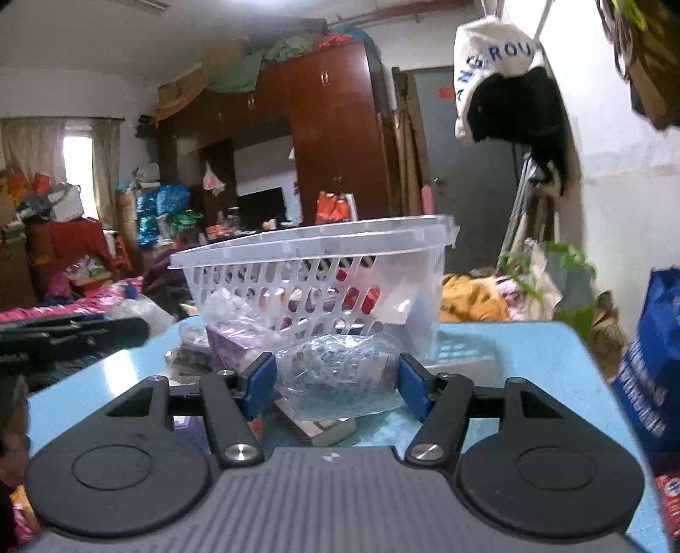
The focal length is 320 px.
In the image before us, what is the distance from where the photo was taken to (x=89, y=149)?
2.66m

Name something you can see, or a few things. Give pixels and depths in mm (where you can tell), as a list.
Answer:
- small book [323, 428]
- purple box [234, 353]
- blue table [559, 361]: 231 mm
- clear slotted plastic basket [323, 247]

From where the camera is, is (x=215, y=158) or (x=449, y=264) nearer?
(x=449, y=264)

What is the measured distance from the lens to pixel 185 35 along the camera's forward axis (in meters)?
2.40

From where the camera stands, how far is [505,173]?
227.0 cm

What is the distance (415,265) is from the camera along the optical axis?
21.7 centimetres

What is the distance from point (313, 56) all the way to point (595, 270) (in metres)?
2.67

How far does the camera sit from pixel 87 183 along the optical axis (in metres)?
2.72

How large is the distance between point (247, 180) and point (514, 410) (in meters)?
3.64

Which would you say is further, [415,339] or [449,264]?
[449,264]

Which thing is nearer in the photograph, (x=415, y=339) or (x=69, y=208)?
(x=415, y=339)

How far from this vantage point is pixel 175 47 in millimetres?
2565

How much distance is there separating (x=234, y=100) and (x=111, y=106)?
72.73 inches

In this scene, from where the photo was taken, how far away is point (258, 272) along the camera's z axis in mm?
255

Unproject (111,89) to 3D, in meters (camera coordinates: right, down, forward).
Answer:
(-2.828, -2.427, 2.655)

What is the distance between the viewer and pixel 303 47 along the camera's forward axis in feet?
7.33

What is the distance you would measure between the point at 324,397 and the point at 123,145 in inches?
169.56

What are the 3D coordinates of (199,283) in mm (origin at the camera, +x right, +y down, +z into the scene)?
(-137, 0, 298)
